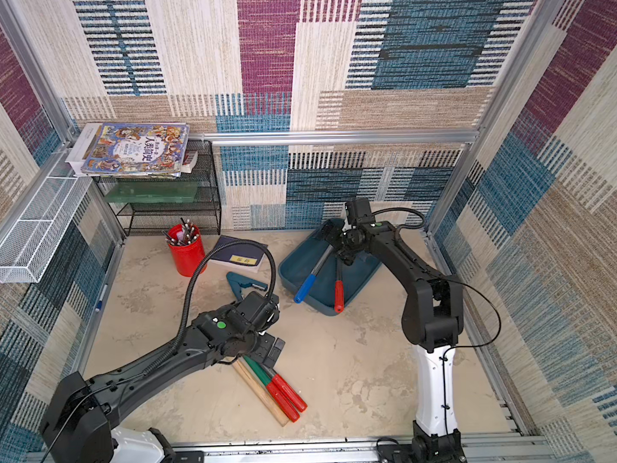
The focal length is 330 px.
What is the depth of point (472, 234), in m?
1.042
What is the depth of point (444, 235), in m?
1.204
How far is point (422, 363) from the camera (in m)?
0.630
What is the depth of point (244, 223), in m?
1.245
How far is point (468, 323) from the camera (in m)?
1.037
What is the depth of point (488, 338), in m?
0.978
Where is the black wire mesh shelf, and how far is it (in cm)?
(205, 209), 118.2 cm
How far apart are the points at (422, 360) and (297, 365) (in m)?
0.354
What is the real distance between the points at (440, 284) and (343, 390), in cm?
40.8
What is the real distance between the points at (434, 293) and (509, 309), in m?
0.439
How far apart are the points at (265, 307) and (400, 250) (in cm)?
31.1
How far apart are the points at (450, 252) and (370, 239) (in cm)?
59.2
